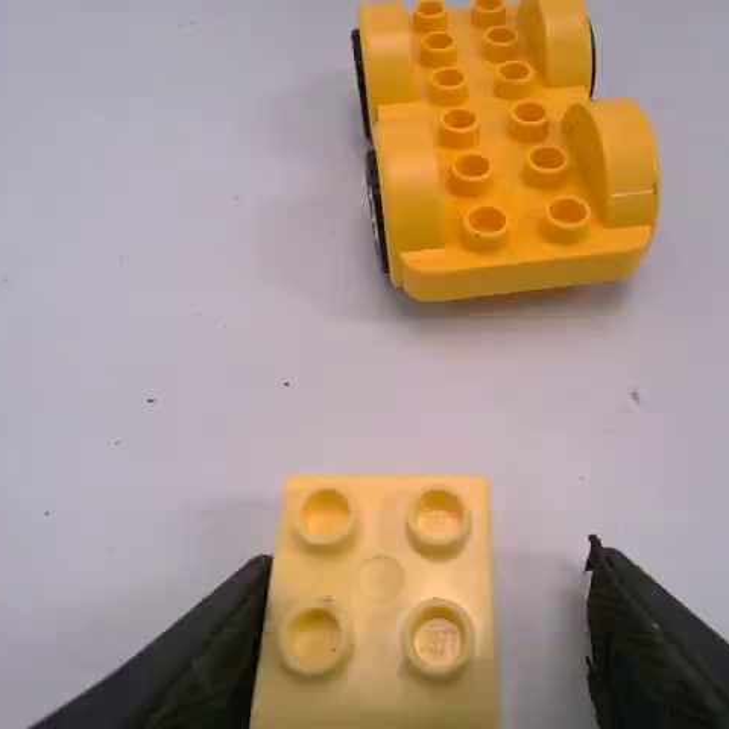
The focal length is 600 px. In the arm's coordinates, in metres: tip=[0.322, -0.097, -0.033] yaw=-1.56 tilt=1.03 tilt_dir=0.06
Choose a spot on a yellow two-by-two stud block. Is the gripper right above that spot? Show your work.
Yellow two-by-two stud block: at (381, 600)
Spot straight below the gripper: (436, 585)
Error right in the picture ≈ -0.006 m
Error up in the picture ≈ -0.006 m
Picture right, in the arm's axes = (cos(yaw), sin(yaw)) = (cos(-1.56), sin(-1.56)) = (0.011, -1.000)
Picture up, in the arm's axes = (-sin(yaw), cos(yaw)) = (1.000, 0.011)
Move = error right × picture right + error up × picture up = -0.006 × (0.011, -1.000) + (-0.006) × (1.000, 0.011) = (-0.006, 0.006) m
Goal = tip + move = (0.322, -0.097) + (-0.006, 0.006) = (0.316, -0.091) m
Distance to move = √((-0.006)² + 0.006²) = 0.008 m
Lined up (within 0.02 m)? 0.008 < 0.02, so yes
